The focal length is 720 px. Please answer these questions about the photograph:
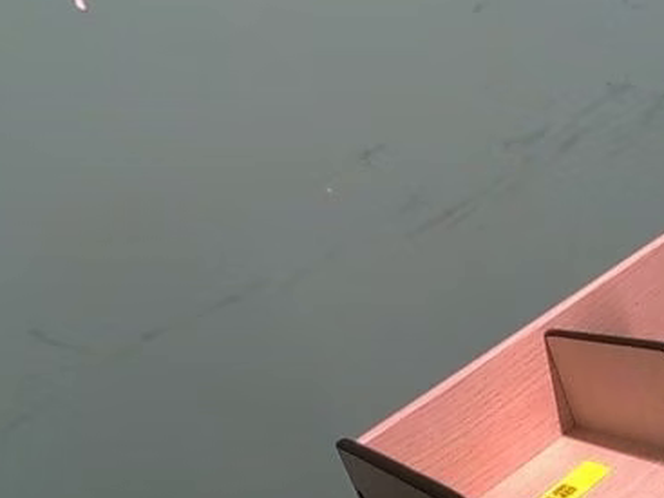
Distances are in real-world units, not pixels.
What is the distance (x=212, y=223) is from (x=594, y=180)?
26.7 centimetres

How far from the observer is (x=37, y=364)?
1.244 ft

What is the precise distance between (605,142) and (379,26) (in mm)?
184

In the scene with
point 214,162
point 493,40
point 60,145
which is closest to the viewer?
point 60,145

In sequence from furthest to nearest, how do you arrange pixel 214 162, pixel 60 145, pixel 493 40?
1. pixel 493 40
2. pixel 214 162
3. pixel 60 145

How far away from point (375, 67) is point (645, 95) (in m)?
0.205

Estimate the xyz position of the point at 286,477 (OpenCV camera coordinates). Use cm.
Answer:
(-2.9, 14.4, 44.4)

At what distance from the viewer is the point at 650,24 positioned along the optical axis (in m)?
0.493

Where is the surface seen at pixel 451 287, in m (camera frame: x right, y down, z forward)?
(0.077, 0.025, 0.466)

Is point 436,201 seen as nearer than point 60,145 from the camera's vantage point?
No

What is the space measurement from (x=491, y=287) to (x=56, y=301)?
27.2cm

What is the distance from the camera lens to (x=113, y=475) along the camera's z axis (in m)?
0.403

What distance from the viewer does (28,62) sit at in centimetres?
35.7

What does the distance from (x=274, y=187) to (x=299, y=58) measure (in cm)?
7.4

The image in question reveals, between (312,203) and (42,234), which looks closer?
(42,234)

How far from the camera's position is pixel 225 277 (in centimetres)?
41.0

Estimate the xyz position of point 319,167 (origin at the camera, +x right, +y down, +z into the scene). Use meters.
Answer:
(-0.008, -0.047, 0.421)

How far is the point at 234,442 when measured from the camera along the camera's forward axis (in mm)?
428

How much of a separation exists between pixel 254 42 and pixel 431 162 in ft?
0.429

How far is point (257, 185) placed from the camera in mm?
410

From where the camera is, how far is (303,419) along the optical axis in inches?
17.38

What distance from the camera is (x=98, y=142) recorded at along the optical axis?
1.230 feet

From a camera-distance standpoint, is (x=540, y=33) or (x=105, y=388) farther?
(x=540, y=33)
